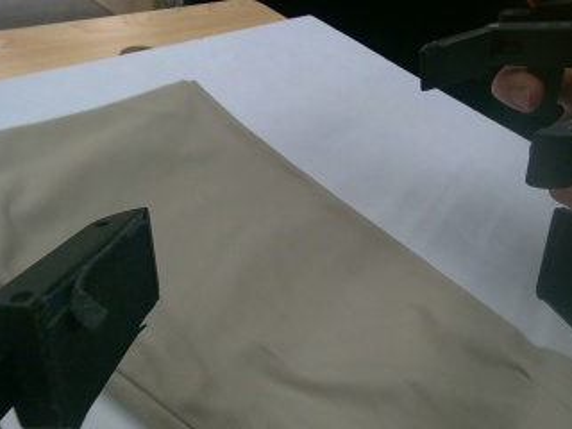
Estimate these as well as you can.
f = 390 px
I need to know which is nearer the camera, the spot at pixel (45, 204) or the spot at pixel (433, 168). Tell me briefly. Going with the spot at pixel (45, 204).
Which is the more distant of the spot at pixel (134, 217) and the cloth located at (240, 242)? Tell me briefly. The cloth located at (240, 242).
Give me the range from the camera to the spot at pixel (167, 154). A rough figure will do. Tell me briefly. I'd say 27 cm.
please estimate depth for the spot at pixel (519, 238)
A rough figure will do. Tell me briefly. Looks like 30 cm.
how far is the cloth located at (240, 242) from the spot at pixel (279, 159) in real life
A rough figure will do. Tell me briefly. 9 cm
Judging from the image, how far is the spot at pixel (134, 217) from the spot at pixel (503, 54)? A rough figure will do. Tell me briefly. Somewhere around 21 cm.
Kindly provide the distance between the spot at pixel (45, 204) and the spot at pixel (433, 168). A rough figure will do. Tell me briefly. Roughly 29 cm.
